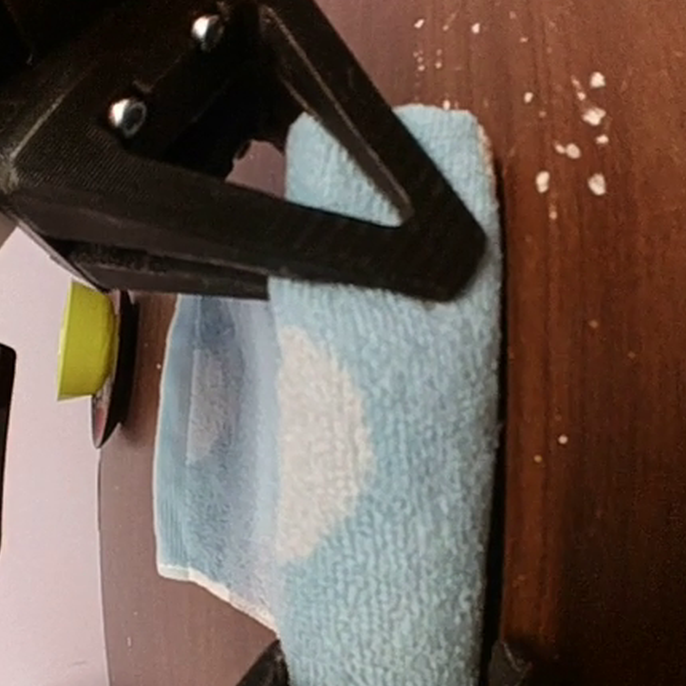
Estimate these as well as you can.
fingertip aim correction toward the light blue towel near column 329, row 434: left 1 cm and up 4 cm
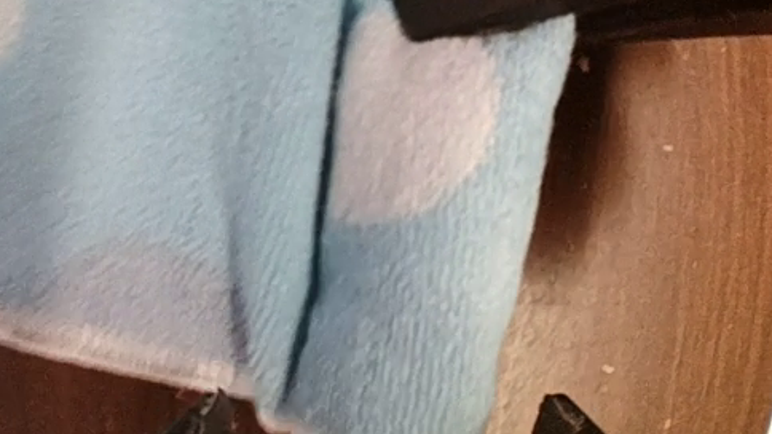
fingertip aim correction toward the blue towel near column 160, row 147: left 5 cm and up 4 cm
